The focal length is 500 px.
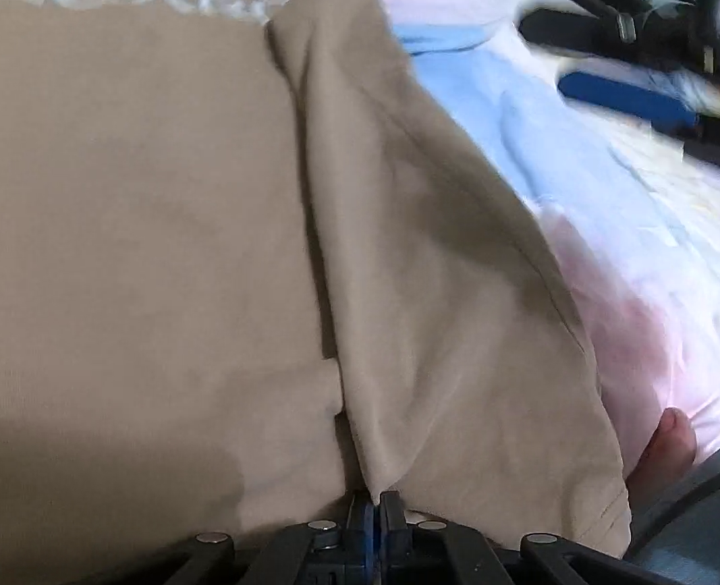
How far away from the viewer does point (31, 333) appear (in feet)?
0.412

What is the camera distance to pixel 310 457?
0.147m

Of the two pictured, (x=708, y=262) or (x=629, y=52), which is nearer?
(x=629, y=52)

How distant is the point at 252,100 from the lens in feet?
0.725

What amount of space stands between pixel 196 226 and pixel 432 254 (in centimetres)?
9.3

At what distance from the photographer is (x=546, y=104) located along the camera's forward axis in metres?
0.432

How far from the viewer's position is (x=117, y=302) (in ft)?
0.475

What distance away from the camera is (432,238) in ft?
0.682

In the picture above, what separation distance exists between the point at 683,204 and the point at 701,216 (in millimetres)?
51

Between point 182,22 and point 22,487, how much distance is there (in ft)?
0.773

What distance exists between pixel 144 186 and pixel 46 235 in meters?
0.041

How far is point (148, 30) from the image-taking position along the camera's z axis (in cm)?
21.5

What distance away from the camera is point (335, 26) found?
253 millimetres

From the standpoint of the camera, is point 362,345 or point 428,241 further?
point 428,241

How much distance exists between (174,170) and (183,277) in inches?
1.85

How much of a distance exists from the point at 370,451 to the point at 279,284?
6.8 centimetres

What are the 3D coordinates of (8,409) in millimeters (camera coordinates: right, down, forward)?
(-97, 27, 111)

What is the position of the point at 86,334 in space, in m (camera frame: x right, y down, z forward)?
(-0.082, 0.009, 0.135)

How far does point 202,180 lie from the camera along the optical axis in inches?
7.25

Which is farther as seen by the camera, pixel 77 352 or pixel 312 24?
pixel 312 24

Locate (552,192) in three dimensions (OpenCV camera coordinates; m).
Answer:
(0.129, -0.072, 0.321)

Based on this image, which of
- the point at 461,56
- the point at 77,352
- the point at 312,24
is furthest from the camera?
the point at 461,56

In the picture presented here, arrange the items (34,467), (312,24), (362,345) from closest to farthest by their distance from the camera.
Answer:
(34,467) → (362,345) → (312,24)
